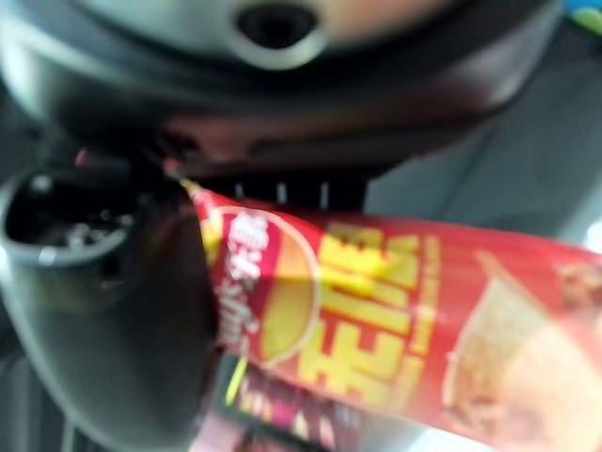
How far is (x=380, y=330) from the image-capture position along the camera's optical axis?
8.2 centimetres

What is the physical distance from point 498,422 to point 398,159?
0.259 feet

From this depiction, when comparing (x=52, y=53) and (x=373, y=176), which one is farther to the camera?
(x=373, y=176)

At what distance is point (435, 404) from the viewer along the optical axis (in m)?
0.082

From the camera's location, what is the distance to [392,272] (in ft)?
0.273

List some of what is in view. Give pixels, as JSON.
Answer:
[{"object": "red can", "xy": [376, 319]}]

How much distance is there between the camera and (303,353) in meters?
0.085

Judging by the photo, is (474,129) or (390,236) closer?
(474,129)

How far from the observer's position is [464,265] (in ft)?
0.272

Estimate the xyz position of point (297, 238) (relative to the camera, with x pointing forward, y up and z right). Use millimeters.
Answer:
(86, -1, -1)

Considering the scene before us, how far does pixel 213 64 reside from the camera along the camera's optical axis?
0.046m

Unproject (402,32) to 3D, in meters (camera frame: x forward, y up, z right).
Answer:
(0.045, 0.032, 0.016)

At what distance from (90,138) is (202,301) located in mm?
47

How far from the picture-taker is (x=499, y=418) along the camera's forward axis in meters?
0.080

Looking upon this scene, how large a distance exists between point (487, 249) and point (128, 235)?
0.093 meters

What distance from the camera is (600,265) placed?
0.256 feet

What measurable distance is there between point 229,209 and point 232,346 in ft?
0.140
